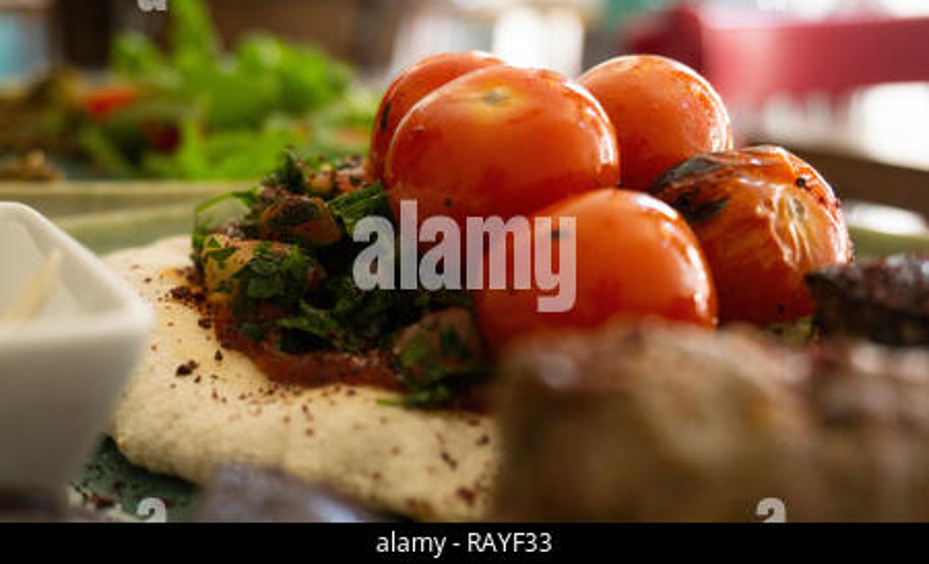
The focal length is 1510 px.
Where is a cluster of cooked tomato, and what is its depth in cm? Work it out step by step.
Location: (612, 189)
Edge pixels: (380, 114), (847, 259)
Span in pixels = √((847 − 380)² + (259 − 114)²) = 489 px
Physical span ≈ 7.0 cm
Distance from the camera = focal length × physical span ÷ span in pixels = 1510 × 7.0 ÷ 489 = 21.6 cm
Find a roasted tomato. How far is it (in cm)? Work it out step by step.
Location: (605, 267)
Edge pixels: (475, 292), (698, 251)
Span in pixels = √((698 − 475)² + (292 − 251)²) = 227 px
Physical span ≈ 2.9 cm
Distance from the camera = focal length × physical span ÷ span in pixels = 1510 × 2.9 ÷ 227 = 19.3 cm
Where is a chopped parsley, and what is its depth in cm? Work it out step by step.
Location: (323, 282)
Edge pixels: (213, 199), (469, 385)
Span in pixels = √((469 − 213)² + (385 − 199)²) = 316 px
Physical span ≈ 4.9 cm
Distance from the camera = focal length × physical span ÷ span in pixels = 1510 × 4.9 ÷ 316 = 23.4 cm
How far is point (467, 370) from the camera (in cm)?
20.9
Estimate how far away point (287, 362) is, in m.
0.221
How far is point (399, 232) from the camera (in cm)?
23.0
